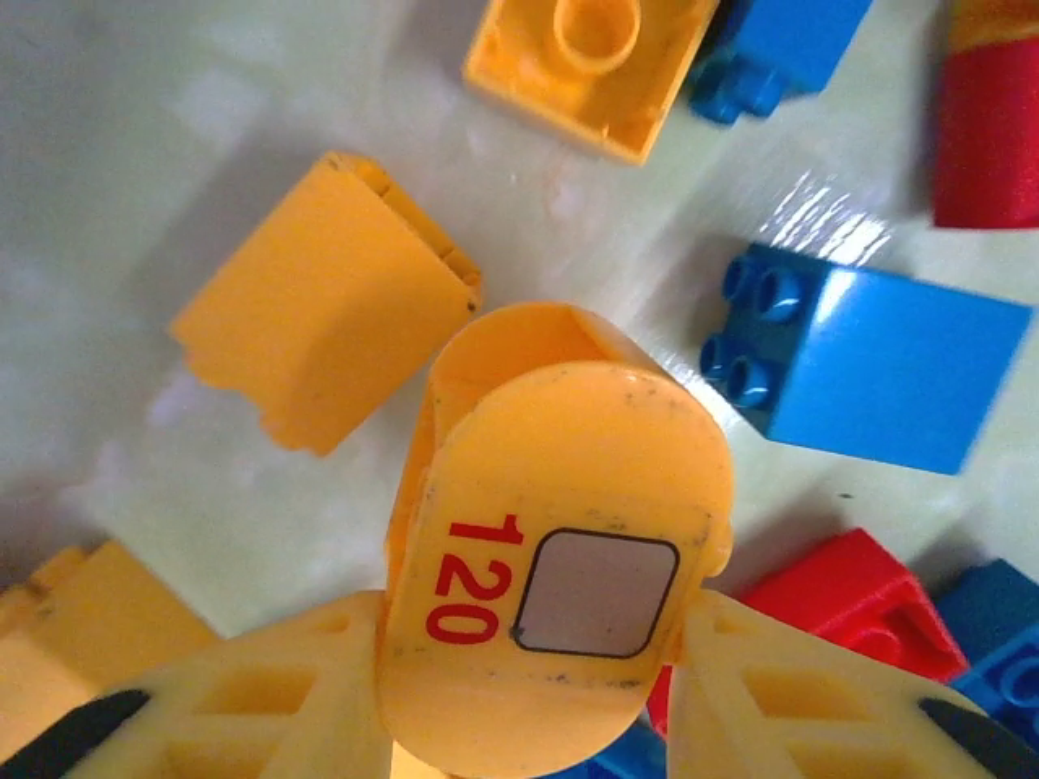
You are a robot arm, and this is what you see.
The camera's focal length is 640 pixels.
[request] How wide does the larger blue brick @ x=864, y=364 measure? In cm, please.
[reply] I'd estimate 3.1 centimeters.
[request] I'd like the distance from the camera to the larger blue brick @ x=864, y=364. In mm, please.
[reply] About 106 millimeters.
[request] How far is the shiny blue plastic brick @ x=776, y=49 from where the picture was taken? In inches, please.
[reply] I'd estimate 3.6 inches.
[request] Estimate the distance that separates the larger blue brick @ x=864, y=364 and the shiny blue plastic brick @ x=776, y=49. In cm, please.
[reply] Just about 5.2 centimeters.
